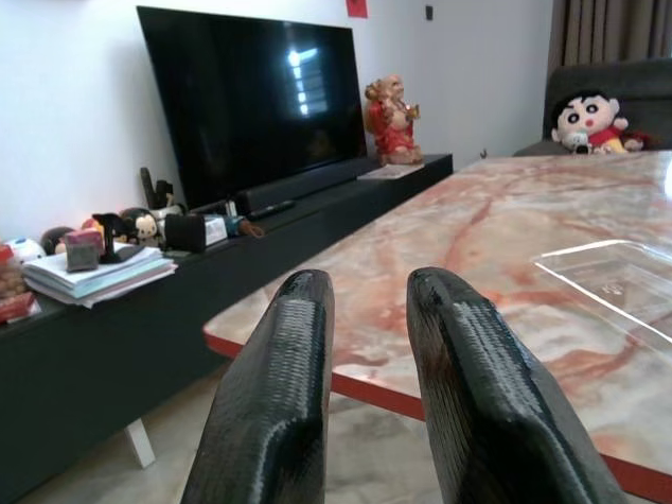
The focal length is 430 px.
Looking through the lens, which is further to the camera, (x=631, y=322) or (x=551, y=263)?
(x=551, y=263)

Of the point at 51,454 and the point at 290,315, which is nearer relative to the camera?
the point at 290,315

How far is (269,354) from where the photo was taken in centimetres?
6.3

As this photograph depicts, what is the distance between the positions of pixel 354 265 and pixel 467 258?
0.124 metres

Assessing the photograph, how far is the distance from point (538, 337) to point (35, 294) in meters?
1.101

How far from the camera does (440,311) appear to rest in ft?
0.243

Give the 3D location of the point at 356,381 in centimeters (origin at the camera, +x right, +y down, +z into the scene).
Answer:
(1.4, 8.6, 29.0)

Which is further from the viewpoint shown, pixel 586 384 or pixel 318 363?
pixel 586 384

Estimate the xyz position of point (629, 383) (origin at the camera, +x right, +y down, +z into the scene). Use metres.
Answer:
(0.168, 0.075, 0.247)

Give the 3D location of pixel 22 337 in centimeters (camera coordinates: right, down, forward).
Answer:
(-61.3, 16.8, 85.4)

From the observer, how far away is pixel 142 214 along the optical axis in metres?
1.331

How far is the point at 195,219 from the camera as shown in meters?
1.148

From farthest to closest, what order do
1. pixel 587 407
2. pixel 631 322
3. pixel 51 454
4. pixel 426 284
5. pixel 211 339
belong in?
pixel 51 454, pixel 211 339, pixel 631 322, pixel 587 407, pixel 426 284

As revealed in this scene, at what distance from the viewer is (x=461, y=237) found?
52.8cm

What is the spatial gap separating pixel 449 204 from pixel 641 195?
0.843 ft

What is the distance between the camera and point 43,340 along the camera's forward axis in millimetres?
881

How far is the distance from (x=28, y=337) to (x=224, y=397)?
100.5 centimetres

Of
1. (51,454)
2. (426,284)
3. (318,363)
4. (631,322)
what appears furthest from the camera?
(51,454)

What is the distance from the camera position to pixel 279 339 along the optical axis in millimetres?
66

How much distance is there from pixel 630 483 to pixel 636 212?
42.8 cm

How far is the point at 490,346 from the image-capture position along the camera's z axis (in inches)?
2.52

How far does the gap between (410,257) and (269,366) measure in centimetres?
44.0

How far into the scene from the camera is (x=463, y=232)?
0.544 m
